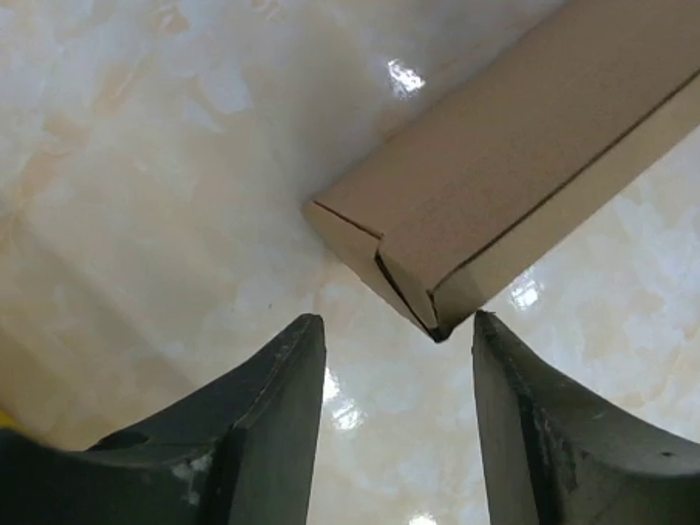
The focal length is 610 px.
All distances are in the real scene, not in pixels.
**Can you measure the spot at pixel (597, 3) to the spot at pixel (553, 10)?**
0.031 metres

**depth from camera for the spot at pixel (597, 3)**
0.184 metres

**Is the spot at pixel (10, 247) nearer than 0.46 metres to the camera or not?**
yes

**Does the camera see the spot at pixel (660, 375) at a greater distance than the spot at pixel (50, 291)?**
yes

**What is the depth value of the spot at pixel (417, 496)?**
0.237 metres

